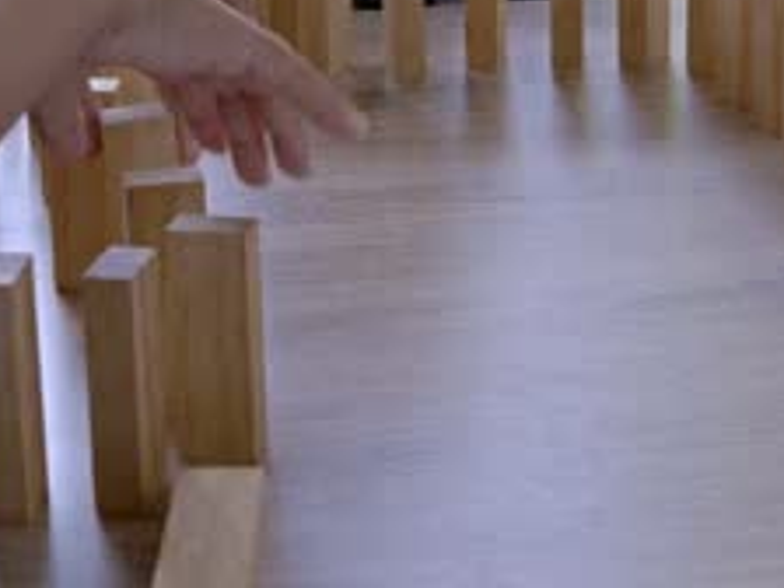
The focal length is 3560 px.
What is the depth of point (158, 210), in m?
1.20
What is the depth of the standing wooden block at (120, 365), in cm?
110.8
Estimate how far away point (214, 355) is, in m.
1.13
